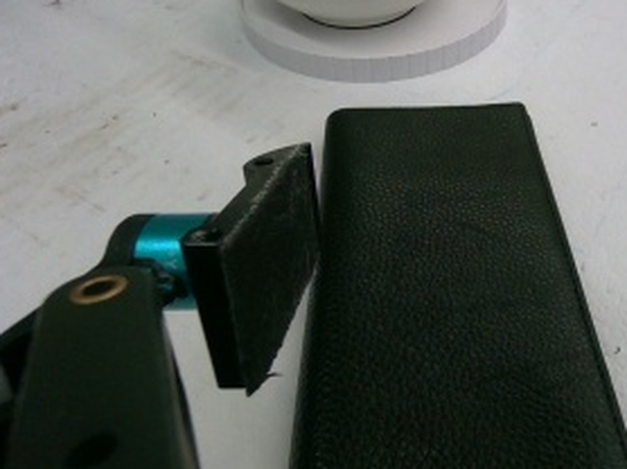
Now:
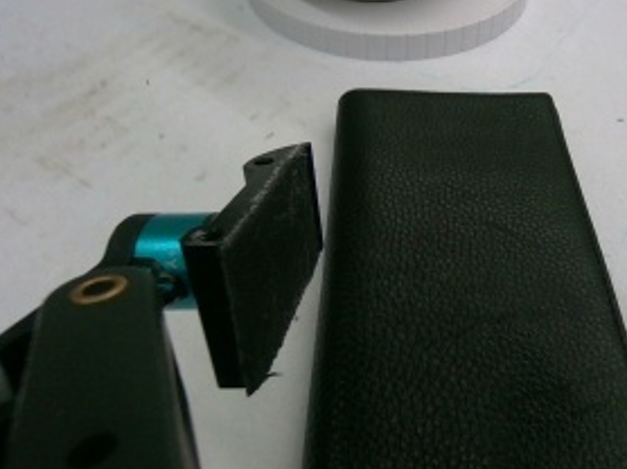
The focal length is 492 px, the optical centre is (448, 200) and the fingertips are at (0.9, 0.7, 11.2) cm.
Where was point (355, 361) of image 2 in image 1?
[337, 351]
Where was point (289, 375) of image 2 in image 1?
[288, 374]
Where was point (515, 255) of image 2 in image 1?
[486, 251]
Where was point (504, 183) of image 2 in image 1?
[477, 187]
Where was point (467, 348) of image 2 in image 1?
[441, 336]
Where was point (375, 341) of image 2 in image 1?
[356, 333]
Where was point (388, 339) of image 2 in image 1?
[368, 331]
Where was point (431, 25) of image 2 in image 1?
[414, 47]
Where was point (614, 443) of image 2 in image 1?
[576, 416]
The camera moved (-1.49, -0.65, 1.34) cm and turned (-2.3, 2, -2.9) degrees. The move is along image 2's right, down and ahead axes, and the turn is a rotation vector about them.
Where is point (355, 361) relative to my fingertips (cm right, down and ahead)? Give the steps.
Match in image 1: (337, 351)
Lens distortion: small
Corrected for the turn = (337, 351) rotated by (2.3, -2, 2.9) degrees = (313, 325)
Parallax in x = 313 - 355 = -42 px
Pixels from centre = 313 - 448 = -135 px
Depth = (focal length * move right - pixels from centre * move ahead) / parallax = (492 * (-1.49) - (-135) * 1.34) / (-42) = (-733.08 - (-180.9)) / (-42) = -552.18 / (-42) = 13.1 cm
Right of the camera = (x - centre x) * depth / focal length = (355 - 448) * 13.1 / 492 = -2.5 cm
Down from the camera = (y - centre y) * depth / focal length = (361 - 200) * 13.1 / 492 = 4.3 cm
From the fingertips = (right, down, depth) - fingertips = (-2.5, 4.3, 13.1) - (0.9, 0.7, 11.2) = (-3.4, 3.6, 1.9) cm
Between the fingers? no
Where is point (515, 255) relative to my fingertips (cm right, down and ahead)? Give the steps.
Match in image 1: (486, 251)
Lens distortion: small
Corrected for the turn = (486, 251) rotated by (2.3, -2, 2.9) degrees = (467, 232)
Parallax in x = 467 - 515 = -48 px
Pixels from centre = 467 - 448 = 19 px
Depth = (focal length * move right - pixels from centre * move ahead) / parallax = (492 * (-1.49) - 19 * 1.34) / (-48) = (-733.08 - 25.46) / (-48) = -758.54 / (-48) = 15.8 cm
Right of the camera = (x - centre x) * depth / focal length = (515 - 448) * 15.8 / 492 = 2.2 cm
Down from the camera = (y - centre y) * depth / focal length = (255 - 200) * 15.8 / 492 = 1.8 cm
From the fingertips = (right, down, depth) - fingertips = (2.2, 1.8, 15.8) - (0.9, 0.7, 11.2) = (1.3, 1.1, 4.6) cm
Between the fingers? no
